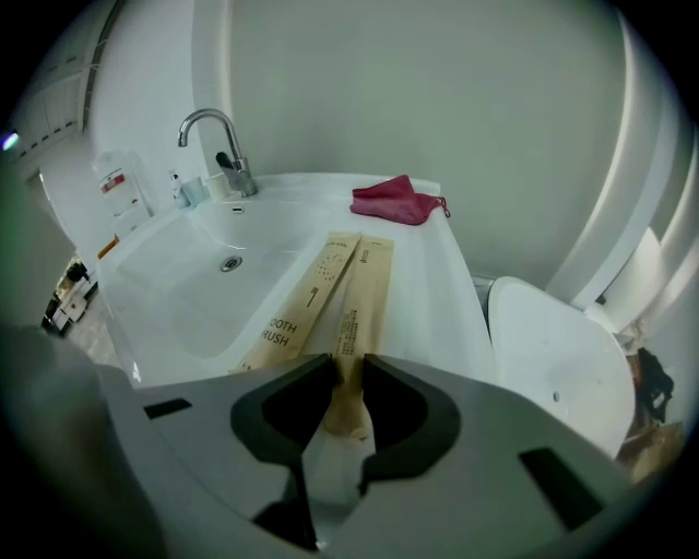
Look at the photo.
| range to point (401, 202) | 317 mm |
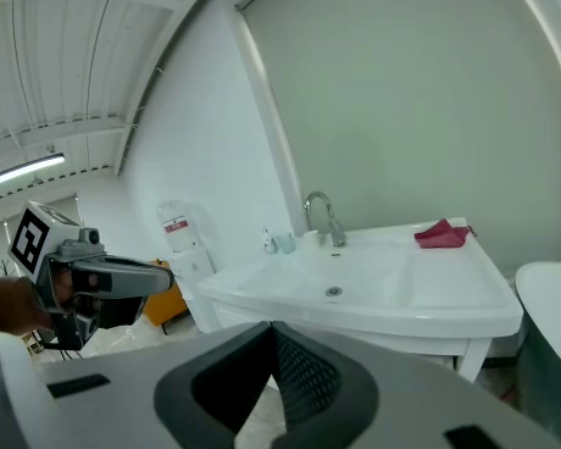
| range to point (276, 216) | 1033 mm |
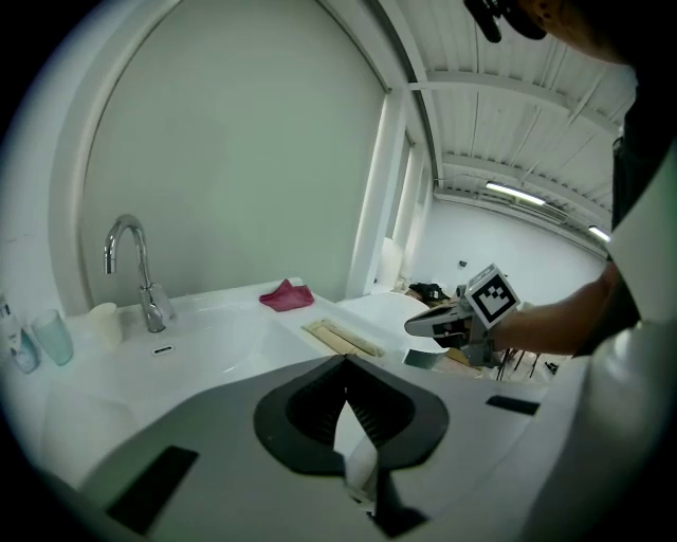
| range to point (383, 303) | 1380 mm |
